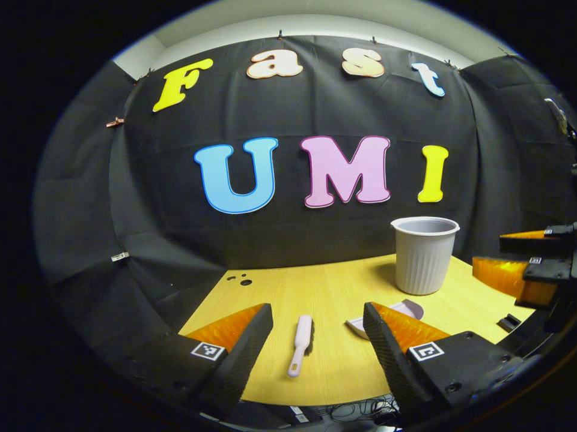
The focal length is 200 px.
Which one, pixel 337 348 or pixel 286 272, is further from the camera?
pixel 286 272

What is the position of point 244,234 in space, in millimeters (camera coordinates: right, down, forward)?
(-164, 76, 702)

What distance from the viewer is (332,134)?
57.1 cm

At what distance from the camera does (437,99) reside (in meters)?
0.466

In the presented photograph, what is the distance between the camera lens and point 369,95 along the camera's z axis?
507 mm

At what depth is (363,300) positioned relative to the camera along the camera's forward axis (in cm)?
46.8

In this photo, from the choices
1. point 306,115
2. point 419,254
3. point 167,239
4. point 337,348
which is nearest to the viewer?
point 337,348

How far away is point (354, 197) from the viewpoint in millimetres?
649

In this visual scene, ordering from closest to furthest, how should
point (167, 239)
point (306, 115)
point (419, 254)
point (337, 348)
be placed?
point (337, 348), point (419, 254), point (306, 115), point (167, 239)

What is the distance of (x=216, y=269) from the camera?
2.502 ft

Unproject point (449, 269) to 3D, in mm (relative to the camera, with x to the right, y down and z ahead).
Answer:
(560, 217, 477)

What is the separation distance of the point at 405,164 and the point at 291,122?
17.40 inches

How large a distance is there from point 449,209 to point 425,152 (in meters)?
0.312

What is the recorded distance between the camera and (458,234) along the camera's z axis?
614 millimetres

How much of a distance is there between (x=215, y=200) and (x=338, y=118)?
52.6cm

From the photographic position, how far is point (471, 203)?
58.5 cm

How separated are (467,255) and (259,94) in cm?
116.0

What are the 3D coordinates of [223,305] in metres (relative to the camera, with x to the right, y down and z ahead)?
(-0.216, 0.314, 0.524)

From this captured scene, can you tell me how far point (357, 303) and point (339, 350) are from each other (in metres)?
0.187

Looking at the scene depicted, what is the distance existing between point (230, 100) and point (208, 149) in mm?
207

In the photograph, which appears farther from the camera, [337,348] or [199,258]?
[199,258]

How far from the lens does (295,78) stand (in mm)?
496
